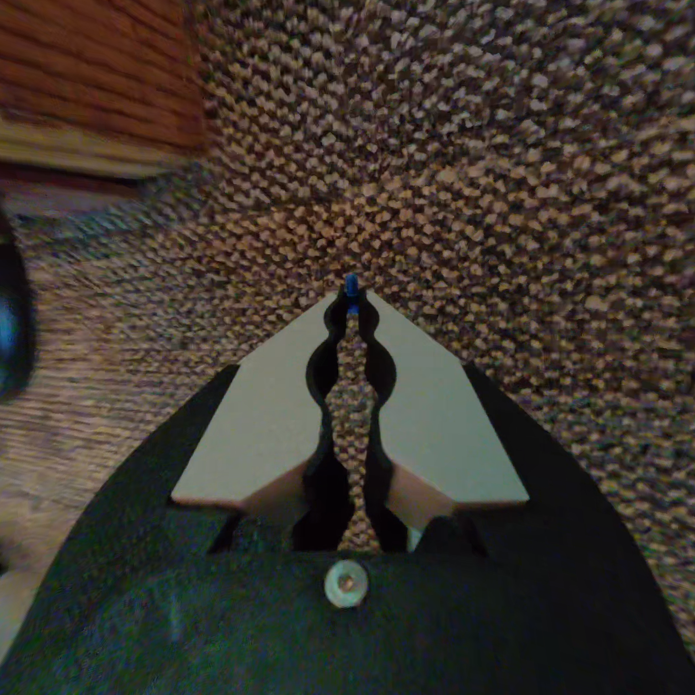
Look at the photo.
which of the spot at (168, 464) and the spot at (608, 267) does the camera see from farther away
spot at (608, 267)
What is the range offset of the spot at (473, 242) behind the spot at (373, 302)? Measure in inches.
0.9
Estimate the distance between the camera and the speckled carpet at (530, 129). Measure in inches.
4.9
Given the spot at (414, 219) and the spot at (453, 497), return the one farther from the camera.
spot at (414, 219)
